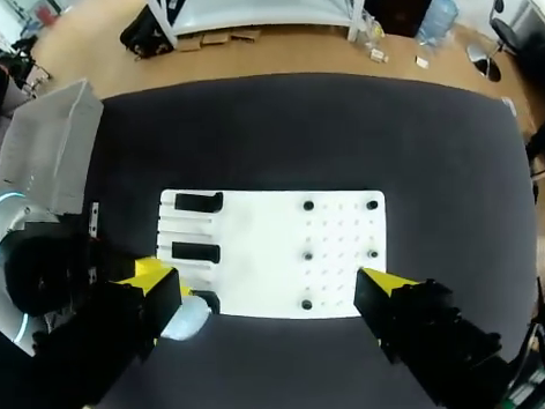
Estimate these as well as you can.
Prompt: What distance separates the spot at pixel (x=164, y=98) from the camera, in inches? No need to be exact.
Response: Around 14 inches.

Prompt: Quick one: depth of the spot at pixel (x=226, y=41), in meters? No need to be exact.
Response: Roughly 1.20 meters.

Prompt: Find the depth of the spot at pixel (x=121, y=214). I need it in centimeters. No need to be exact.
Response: The spot at pixel (x=121, y=214) sits about 32 centimeters away.

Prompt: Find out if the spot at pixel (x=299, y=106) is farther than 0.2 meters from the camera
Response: yes

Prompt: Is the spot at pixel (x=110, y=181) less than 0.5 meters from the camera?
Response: yes

